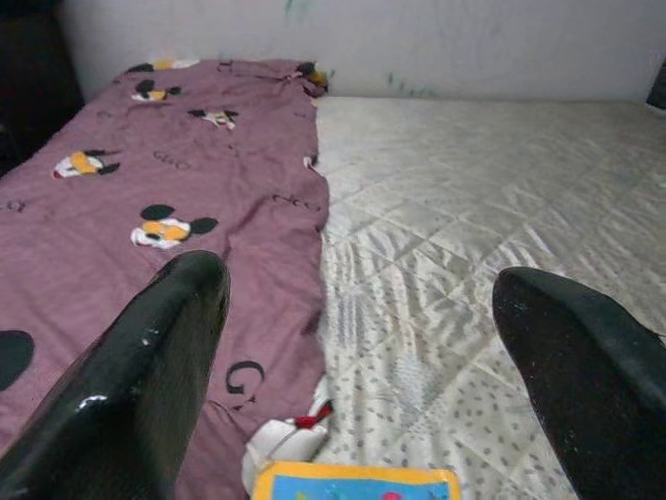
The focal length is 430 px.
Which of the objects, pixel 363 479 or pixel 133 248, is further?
pixel 133 248

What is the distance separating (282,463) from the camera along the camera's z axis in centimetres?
39.2

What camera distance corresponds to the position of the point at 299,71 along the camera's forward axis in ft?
4.096

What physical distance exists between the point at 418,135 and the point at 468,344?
0.681 metres

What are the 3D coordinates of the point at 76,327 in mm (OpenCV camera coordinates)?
(-308, 91, 505)

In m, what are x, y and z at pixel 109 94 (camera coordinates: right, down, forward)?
(-0.593, -0.413, 1.112)

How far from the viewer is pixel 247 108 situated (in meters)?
1.092

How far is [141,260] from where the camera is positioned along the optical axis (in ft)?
2.005

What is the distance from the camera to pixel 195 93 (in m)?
1.130

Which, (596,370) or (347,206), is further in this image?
(347,206)

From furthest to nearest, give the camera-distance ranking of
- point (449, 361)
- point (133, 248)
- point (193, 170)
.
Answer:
point (193, 170) → point (133, 248) → point (449, 361)

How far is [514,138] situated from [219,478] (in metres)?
1.043

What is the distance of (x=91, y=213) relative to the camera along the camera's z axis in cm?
71.2

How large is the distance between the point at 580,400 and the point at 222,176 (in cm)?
80.7

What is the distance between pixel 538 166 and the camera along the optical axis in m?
0.957

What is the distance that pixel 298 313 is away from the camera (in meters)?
0.508

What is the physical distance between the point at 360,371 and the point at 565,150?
85.3 cm

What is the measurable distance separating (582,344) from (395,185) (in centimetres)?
80.4

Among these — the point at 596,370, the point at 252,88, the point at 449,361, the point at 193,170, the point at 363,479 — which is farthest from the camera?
the point at 252,88

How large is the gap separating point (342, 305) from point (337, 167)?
421 millimetres

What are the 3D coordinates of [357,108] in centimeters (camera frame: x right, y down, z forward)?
(6.3, -40.9, 121.9)

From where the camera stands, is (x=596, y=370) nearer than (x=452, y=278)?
Yes

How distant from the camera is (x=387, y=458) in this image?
414 mm
